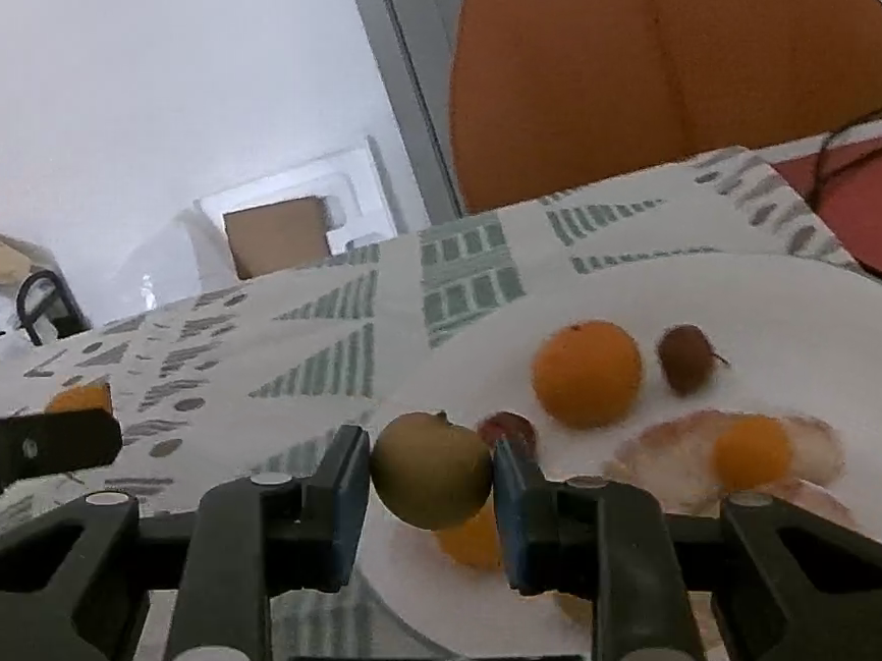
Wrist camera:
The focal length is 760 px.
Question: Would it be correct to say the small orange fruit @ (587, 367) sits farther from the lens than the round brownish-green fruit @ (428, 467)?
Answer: Yes.

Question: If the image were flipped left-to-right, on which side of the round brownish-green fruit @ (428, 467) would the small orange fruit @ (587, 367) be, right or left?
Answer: Left.

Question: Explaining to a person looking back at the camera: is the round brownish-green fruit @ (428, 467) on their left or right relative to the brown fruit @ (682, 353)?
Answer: Right.

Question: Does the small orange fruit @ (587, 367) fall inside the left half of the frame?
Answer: No.

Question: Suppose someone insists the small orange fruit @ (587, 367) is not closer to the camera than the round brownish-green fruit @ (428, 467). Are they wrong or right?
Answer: Right.

